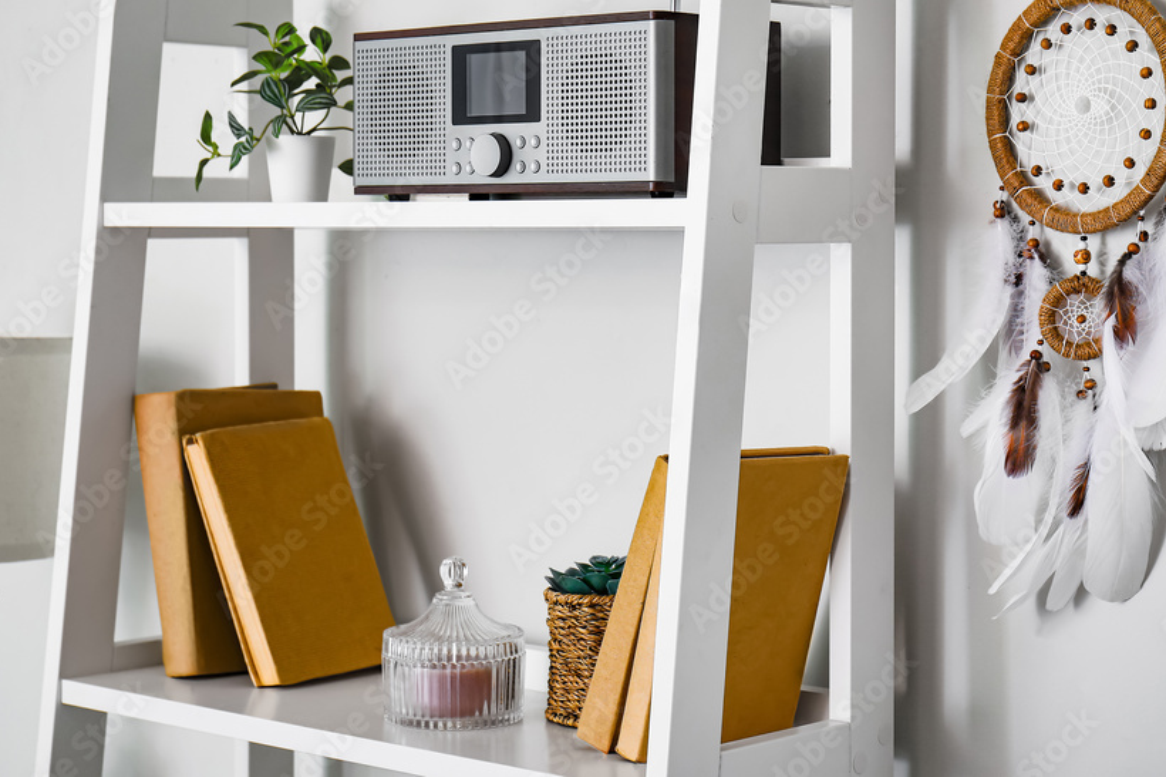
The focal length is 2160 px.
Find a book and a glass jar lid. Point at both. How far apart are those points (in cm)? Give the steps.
Book: at (758, 594), depth ≈ 153.2 cm
Glass jar lid: at (452, 628), depth ≈ 166.8 cm
Gap in the image plane ≈ 23.4 cm
Depth gap = 166.8 − 153.2 = 13.6 cm
Straight-line distance = √(gap in the image plane² + depth gap²) = √(23.4² + 13.6²) = 27.1 cm
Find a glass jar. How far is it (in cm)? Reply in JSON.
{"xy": [454, 663], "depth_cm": 164.5}
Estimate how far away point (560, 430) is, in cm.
183.8
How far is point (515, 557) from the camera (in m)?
1.858
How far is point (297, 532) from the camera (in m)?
1.804
